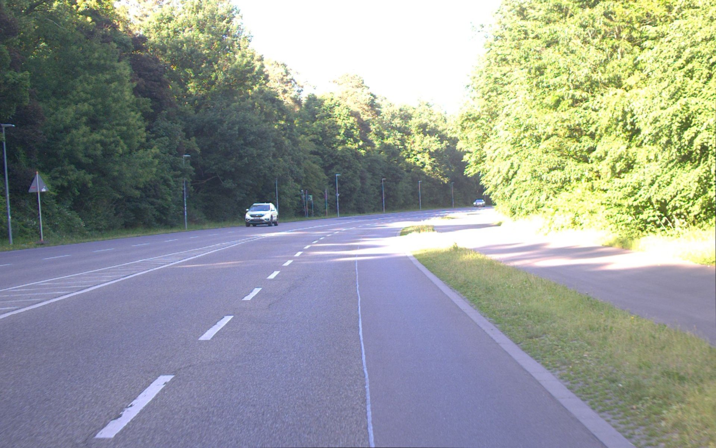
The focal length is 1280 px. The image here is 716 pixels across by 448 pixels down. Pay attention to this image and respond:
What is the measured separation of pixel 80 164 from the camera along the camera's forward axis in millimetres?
67672

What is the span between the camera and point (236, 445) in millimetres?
8273

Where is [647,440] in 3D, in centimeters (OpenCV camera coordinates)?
(194, 146, 852)

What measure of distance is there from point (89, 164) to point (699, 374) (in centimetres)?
6276

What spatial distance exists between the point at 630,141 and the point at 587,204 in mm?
2893

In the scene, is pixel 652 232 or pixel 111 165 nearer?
pixel 652 232

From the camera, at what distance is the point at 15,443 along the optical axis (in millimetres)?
8360

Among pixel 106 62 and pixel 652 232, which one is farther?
pixel 106 62

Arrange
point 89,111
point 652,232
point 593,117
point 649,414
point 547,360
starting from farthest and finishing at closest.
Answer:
point 89,111 → point 593,117 → point 652,232 → point 547,360 → point 649,414

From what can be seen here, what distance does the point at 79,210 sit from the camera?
67496 mm

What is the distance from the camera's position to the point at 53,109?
62222 mm

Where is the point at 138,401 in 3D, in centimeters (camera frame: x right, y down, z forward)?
(-171, 142, 1004)

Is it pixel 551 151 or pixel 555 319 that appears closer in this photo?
pixel 555 319

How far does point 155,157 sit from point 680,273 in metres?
51.1

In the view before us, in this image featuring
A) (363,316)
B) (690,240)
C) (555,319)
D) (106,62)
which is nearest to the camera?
(555,319)

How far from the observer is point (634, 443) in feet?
27.7

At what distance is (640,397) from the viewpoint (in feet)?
33.2

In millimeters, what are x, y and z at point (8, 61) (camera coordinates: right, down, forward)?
(-14640, -6593, 53829)

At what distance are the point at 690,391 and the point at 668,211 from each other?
81.5ft

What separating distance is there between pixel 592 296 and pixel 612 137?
3033 cm

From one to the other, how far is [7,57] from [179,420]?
47577 millimetres

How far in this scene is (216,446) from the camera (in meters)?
8.19

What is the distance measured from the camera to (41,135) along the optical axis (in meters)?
60.7
